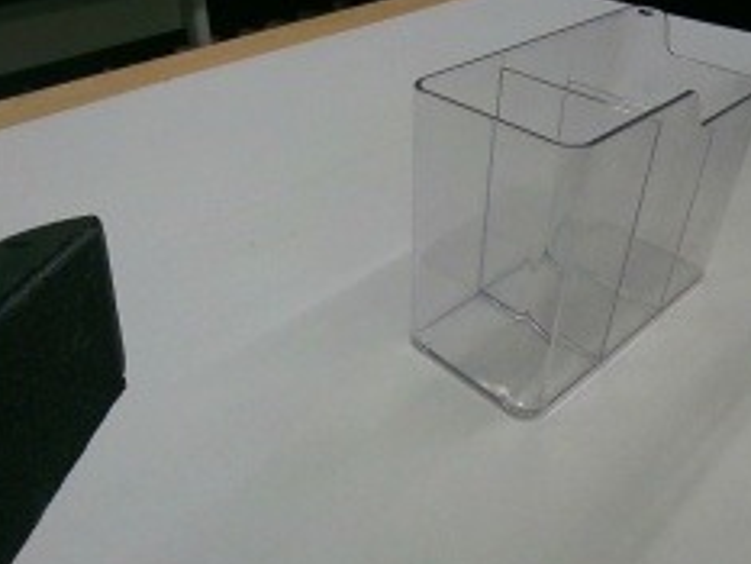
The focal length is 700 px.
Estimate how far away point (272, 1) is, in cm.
238.6
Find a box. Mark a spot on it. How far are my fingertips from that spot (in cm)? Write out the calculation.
Where the fingertips would meet: pixel (459, 286), depth ≈ 11.2 cm
Box: pixel (568, 217), depth ≈ 19.0 cm
Forward = object depth − fingertip depth = 19.0 − 11.2 = 7.8 cm
Right of the fingertips ≈ 3.7 cm
Down from the fingertips ≈ -1.7 cm
Distance = √(forward² + right² + down²) = √(7.8² + 3.7² + (-1.7)²) = 8.8 cm
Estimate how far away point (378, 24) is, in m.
0.587
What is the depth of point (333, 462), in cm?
22.5
